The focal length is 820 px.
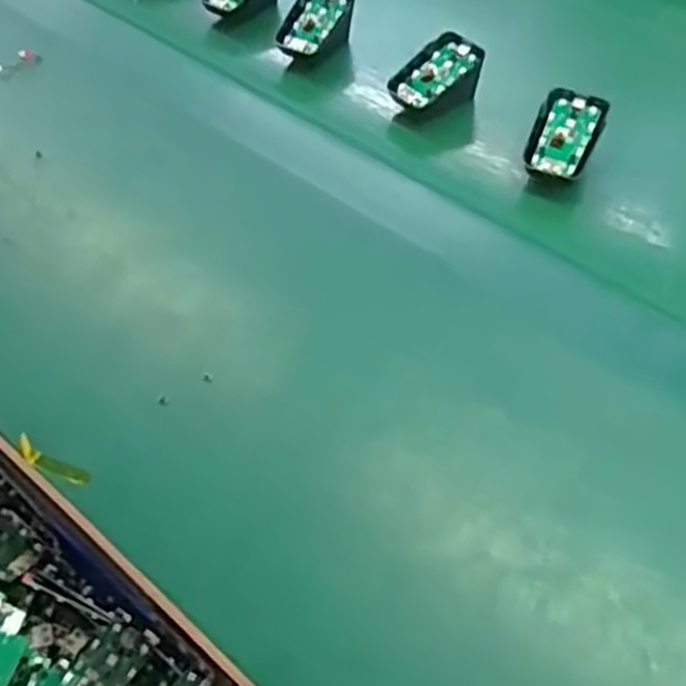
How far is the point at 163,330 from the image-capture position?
477 mm

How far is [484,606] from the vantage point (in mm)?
383

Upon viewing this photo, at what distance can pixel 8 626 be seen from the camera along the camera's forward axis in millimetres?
482

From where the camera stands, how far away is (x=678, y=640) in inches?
14.12

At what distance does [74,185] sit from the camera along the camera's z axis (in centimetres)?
55.6

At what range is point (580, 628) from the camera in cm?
36.9

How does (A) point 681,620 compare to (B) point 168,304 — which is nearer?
(A) point 681,620

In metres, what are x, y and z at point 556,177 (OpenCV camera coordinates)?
(0.142, -0.111, 0.541)

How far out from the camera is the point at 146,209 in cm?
53.8

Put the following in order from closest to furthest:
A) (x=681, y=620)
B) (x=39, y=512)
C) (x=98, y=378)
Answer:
(x=681, y=620), (x=98, y=378), (x=39, y=512)

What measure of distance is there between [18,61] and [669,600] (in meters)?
0.601

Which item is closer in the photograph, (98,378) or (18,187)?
(98,378)

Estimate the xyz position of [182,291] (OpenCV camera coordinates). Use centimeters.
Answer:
(-9.6, -3.1, 49.5)

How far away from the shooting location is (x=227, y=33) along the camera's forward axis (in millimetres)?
702

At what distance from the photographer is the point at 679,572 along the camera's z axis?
378 millimetres

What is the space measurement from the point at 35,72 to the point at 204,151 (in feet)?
0.600

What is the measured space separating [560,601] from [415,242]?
236 mm

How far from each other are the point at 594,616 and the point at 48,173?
440mm

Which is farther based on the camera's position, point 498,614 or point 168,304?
point 168,304

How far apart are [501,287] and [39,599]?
33.3 centimetres

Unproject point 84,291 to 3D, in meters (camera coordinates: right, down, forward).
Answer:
(-0.154, -0.031, 0.491)

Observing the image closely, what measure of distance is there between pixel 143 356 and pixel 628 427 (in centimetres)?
26.8

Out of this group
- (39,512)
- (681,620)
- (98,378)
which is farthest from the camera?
(39,512)
